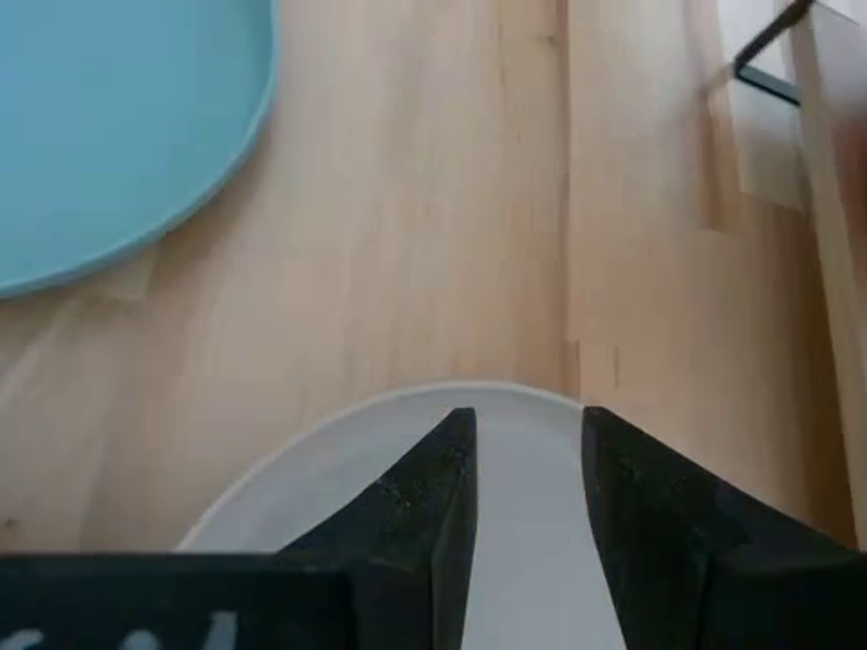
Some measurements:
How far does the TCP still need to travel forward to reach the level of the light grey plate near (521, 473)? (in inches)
About 2.6 inches

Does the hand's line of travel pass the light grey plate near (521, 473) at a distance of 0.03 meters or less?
No

